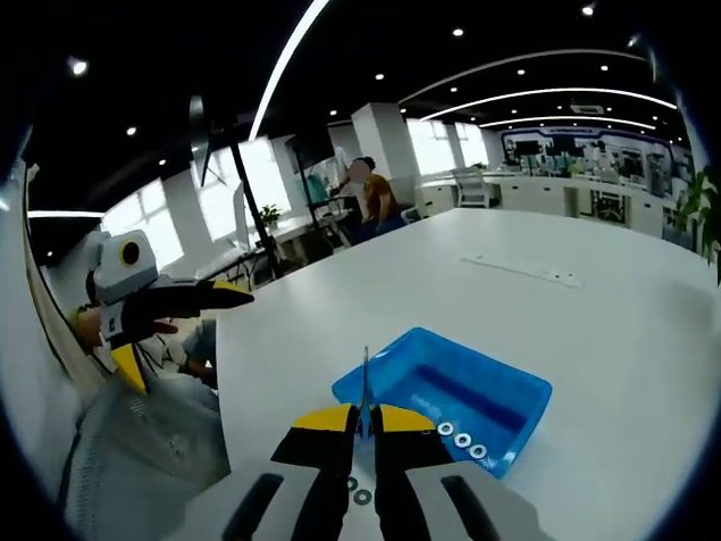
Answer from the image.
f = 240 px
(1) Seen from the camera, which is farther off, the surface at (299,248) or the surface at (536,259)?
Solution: The surface at (299,248)
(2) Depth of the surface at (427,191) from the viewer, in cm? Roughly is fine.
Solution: 323 cm
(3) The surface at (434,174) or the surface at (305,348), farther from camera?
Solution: The surface at (434,174)
